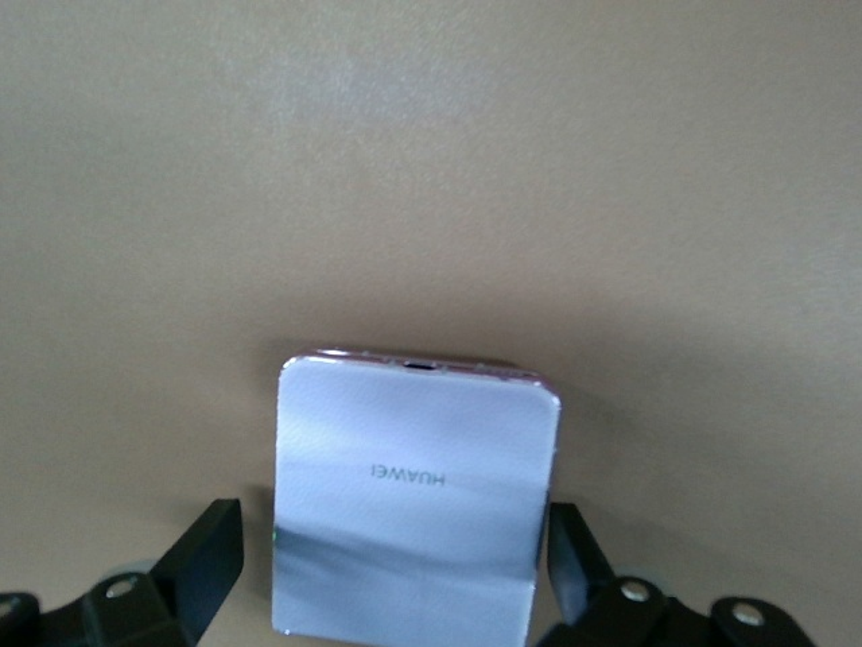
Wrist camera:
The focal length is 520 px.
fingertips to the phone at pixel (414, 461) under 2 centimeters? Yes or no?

No.

